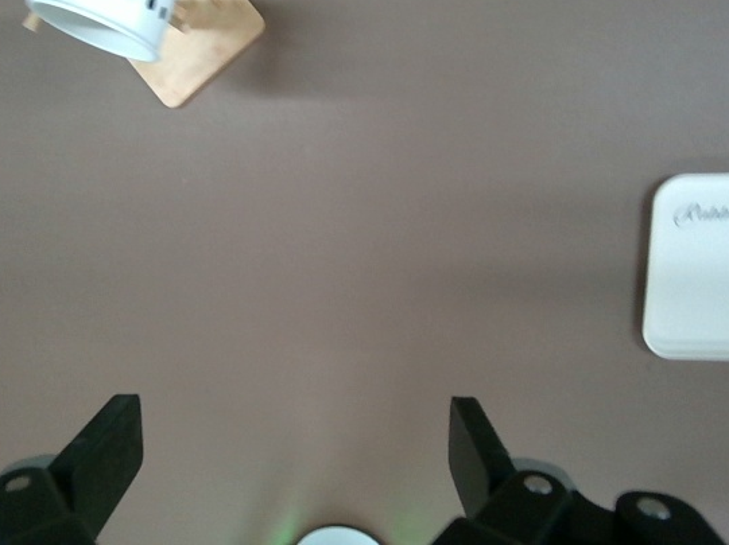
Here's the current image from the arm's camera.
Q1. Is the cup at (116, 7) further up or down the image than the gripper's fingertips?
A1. Up.

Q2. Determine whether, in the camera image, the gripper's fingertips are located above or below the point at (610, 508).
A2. Above.

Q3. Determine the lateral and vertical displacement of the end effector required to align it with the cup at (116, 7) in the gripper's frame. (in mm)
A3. 136 mm left, then 196 mm up.

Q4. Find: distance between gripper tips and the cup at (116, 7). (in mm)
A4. 318 mm.

